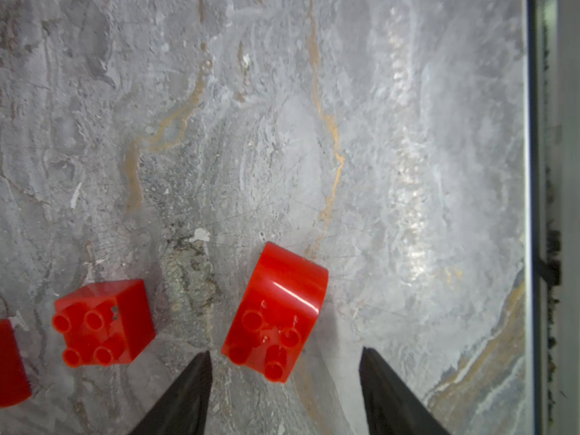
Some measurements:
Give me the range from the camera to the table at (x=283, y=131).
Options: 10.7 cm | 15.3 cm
10.7 cm
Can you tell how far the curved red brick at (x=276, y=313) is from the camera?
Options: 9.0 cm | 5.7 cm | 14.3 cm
9.0 cm
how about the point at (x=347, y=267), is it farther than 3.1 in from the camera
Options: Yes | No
Yes
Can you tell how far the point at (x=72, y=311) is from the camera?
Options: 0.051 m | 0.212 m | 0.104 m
0.104 m
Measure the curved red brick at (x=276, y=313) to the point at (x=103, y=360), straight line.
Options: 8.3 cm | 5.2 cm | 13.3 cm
8.3 cm
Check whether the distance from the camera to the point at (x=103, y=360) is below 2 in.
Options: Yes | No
No
